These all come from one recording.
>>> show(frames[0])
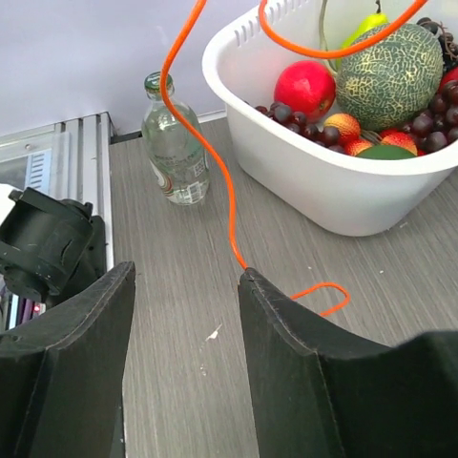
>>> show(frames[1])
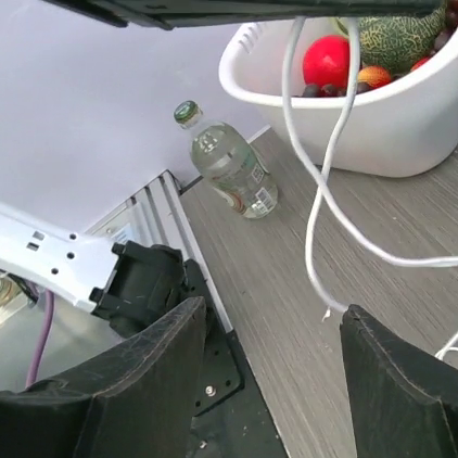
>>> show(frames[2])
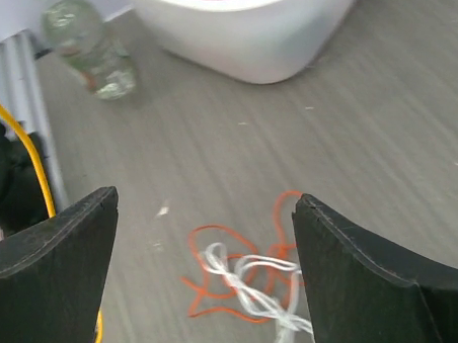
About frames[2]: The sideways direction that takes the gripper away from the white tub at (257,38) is left.
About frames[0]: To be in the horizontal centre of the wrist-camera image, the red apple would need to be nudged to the left.
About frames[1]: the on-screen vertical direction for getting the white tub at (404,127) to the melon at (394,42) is up
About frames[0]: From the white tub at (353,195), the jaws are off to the left as seen in the photo.
